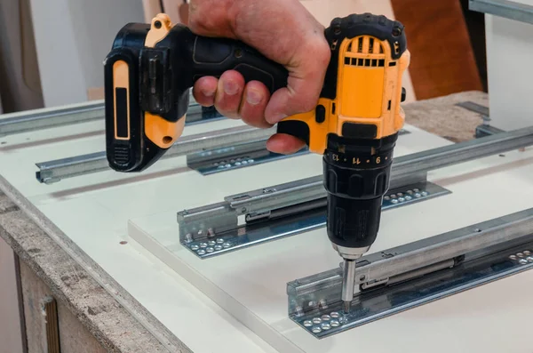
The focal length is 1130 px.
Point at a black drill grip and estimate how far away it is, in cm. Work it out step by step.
Pixel: (235, 60)
Endpoints: (192, 50), (287, 76)
Size in pixels = √((287 − 192)² + (76 − 50)²) = 98 px
True size ≈ 7.7 cm
Distance from the camera = focal length × true size / size in pixels = 1130 × 7.7 / 98 = 88.8 cm
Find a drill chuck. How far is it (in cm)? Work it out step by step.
Pixel: (356, 190)
Endpoints: (347, 258), (361, 139)
Size in pixels = √((361 − 347)² + (258 − 139)²) = 120 px
True size ≈ 8.8 cm
Distance from the camera = focal length × true size / size in pixels = 1130 × 8.8 / 120 = 82.9 cm
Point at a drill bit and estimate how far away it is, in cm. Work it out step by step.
Pixel: (348, 284)
Endpoints: (346, 313), (349, 260)
Size in pixels = √((349 − 346)² + (313 − 260)²) = 53 px
True size ≈ 4.1 cm
Distance from the camera = focal length × true size / size in pixels = 1130 × 4.1 / 53 = 87.4 cm
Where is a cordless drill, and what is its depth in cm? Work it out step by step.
Pixel: (326, 128)
Endpoints: (105, 69), (395, 139)
Size in pixels = √((395 − 105)² + (139 − 69)²) = 298 px
True size ≈ 22.1 cm
Distance from the camera = focal length × true size / size in pixels = 1130 × 22.1 / 298 = 83.8 cm
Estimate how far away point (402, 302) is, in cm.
89.2
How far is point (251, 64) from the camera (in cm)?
87.6
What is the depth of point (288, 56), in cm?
85.0
